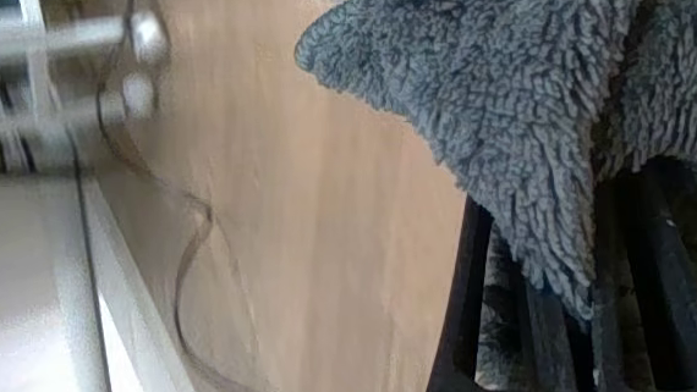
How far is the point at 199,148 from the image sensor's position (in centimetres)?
111.5

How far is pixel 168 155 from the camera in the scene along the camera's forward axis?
50.64 inches

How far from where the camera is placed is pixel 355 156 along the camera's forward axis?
674mm

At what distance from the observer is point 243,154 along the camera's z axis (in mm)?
949

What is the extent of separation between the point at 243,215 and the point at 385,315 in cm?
35.8

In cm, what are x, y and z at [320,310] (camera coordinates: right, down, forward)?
(-2.5, 11.6, 82.4)

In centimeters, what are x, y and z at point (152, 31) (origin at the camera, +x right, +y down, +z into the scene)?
(-27.5, -23.8, 119.7)

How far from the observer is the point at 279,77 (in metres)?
0.790

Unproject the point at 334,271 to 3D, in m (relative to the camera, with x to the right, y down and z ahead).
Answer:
(-0.011, 0.072, 0.766)

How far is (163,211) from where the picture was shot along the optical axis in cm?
138.9

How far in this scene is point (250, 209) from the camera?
0.960 metres

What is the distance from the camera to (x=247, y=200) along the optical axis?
0.964 meters

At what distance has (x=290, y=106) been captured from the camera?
77.7 centimetres

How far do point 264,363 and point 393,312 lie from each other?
0.417 metres
